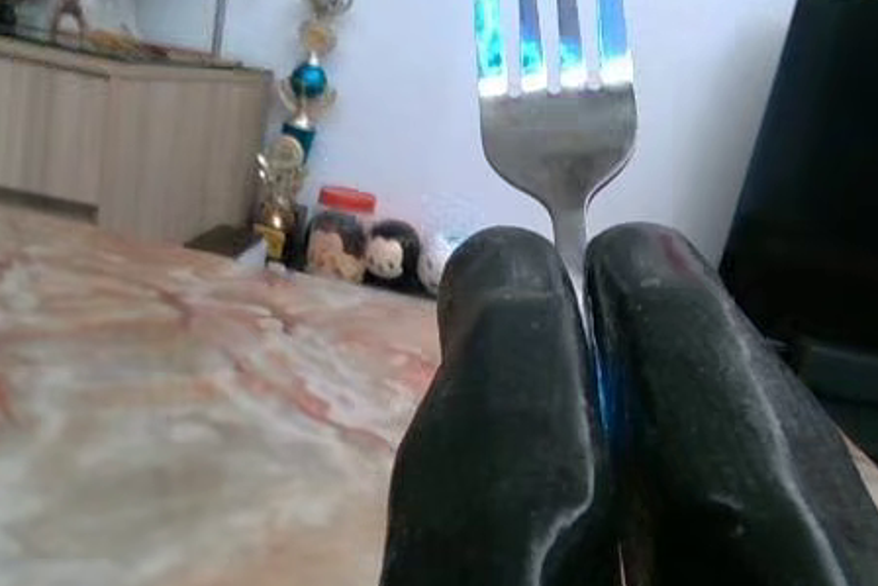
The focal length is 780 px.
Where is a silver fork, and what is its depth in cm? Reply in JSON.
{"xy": [559, 140], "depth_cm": 11.5}
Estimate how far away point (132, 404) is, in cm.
47.6
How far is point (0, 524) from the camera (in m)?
0.345
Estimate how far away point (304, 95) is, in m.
1.441
